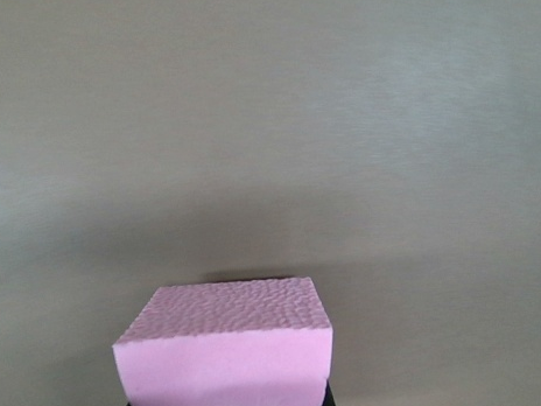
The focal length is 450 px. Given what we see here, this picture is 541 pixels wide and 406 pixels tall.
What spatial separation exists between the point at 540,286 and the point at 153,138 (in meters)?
0.179

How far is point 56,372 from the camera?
199mm

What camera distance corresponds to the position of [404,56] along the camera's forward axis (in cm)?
18.9

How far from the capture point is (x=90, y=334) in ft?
0.649

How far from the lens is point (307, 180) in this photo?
19.3 cm

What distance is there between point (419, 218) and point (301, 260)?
0.175 feet

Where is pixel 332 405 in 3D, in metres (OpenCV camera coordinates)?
(0.019, 0.060, 0.131)

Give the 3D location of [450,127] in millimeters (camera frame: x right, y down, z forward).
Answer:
(75, -31, 191)

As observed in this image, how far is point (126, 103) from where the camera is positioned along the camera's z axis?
7.52 inches

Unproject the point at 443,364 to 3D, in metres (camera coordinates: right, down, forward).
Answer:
(0.077, 0.072, 0.198)

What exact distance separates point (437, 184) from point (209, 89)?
4.10 inches

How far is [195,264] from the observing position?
0.195m

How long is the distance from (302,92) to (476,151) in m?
0.077

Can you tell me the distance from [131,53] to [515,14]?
15.8cm

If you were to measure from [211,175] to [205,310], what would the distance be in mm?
71

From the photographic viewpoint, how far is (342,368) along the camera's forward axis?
198 mm

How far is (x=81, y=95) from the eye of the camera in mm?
191

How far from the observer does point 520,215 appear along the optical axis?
0.633 ft
